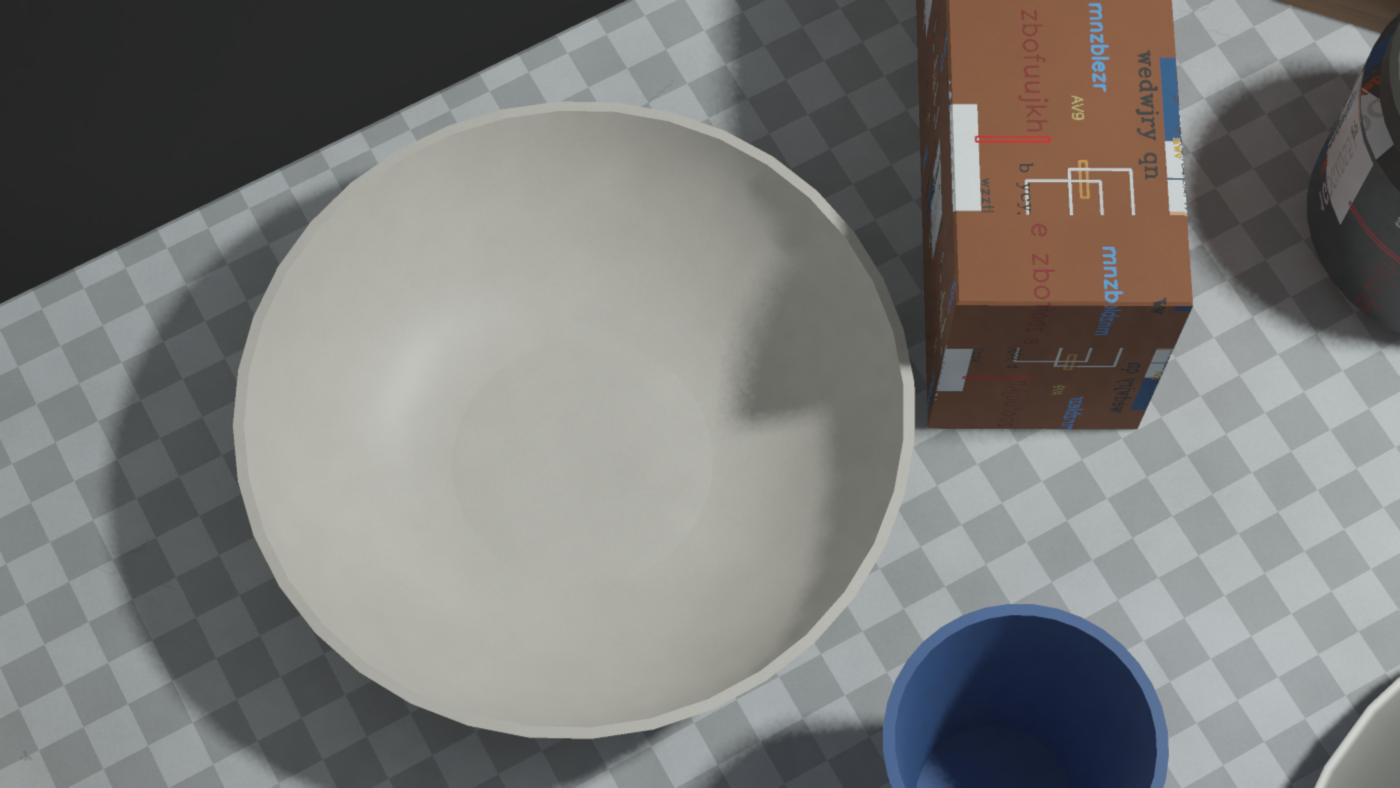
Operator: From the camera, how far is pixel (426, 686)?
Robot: 0.679 m
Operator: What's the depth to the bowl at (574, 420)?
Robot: 0.742 m
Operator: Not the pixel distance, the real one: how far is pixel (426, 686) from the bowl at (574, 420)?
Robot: 0.101 m
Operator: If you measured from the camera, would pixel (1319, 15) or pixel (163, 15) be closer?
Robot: pixel (1319, 15)
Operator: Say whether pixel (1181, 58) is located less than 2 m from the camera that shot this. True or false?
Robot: true
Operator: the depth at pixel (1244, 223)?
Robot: 0.768 m
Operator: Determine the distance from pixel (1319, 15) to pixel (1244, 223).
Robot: 0.078 m
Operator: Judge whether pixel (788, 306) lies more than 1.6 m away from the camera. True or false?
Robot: false
